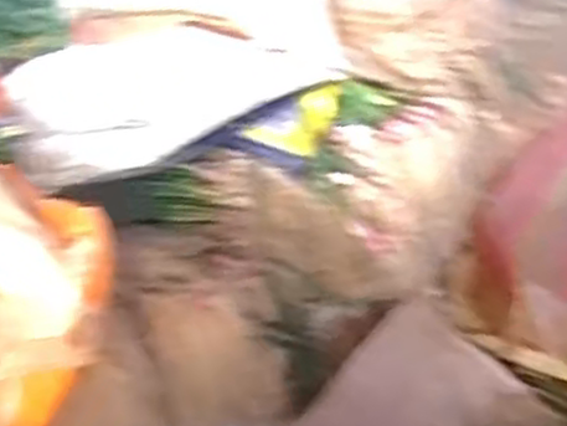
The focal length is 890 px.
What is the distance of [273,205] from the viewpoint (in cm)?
108.1

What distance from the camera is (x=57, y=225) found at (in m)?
0.866

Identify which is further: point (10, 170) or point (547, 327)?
point (547, 327)

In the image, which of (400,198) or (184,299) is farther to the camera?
(400,198)

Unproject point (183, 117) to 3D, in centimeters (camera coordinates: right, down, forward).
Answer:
(-12.4, -11.7, 108.6)

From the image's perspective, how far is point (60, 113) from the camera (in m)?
1.184

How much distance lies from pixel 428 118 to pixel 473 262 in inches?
13.26

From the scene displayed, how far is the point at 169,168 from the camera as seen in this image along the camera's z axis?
1.059 meters

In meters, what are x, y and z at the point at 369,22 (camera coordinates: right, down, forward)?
(0.107, -0.240, 1.143)

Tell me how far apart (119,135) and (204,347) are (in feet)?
0.956

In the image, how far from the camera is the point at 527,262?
1518 mm

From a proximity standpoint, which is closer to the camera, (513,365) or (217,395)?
(217,395)

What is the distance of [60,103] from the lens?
1.191 m

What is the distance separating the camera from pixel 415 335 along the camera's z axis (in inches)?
46.25

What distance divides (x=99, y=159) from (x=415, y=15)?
42.9 cm

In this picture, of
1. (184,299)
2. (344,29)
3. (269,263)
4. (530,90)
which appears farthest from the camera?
(530,90)

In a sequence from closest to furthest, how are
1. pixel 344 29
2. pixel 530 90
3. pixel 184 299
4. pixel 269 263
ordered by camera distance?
pixel 184 299 < pixel 269 263 < pixel 344 29 < pixel 530 90

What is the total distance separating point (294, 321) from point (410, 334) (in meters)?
0.212

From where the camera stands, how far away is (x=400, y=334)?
1170mm

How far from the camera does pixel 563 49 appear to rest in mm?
1462

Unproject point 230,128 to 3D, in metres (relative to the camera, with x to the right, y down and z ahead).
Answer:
(-0.065, -0.102, 1.078)

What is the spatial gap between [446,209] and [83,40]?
54.3cm

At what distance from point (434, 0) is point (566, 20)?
415 millimetres
